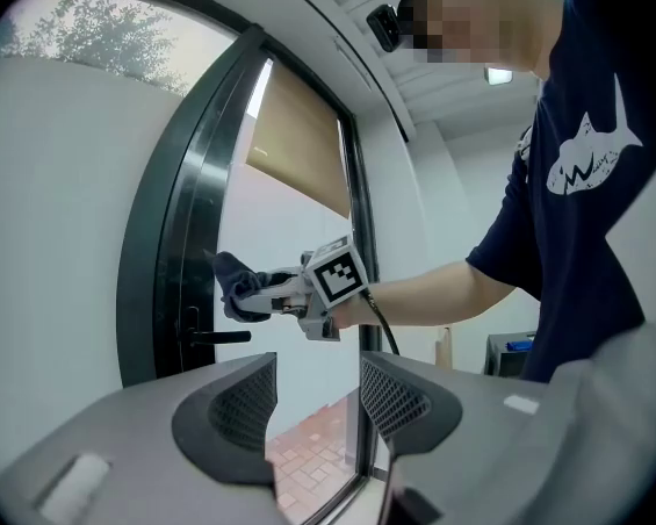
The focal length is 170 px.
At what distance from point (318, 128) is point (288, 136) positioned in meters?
0.26

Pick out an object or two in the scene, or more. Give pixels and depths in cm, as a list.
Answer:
- handle (217, 337): 27.6 cm

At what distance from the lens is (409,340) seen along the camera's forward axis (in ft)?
2.68

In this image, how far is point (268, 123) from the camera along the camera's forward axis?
20.95 inches

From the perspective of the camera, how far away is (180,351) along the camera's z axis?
24.4 centimetres

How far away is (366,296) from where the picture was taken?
25.4cm

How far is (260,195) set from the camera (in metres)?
0.50

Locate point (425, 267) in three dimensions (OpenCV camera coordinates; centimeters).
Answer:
(49.2, 2.1, 83.1)

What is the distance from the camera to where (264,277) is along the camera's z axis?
27.3cm

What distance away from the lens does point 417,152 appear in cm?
130.3

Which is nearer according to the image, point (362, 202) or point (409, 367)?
point (409, 367)

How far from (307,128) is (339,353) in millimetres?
1015

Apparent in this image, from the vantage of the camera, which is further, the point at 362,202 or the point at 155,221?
the point at 362,202

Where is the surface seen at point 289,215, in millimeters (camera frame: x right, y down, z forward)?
(-130, -163, 584)

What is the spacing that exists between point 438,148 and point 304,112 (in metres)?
1.18

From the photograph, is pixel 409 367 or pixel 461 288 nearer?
pixel 409 367

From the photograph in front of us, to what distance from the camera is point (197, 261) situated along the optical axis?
12.35 inches

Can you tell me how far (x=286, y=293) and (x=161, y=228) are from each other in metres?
0.27
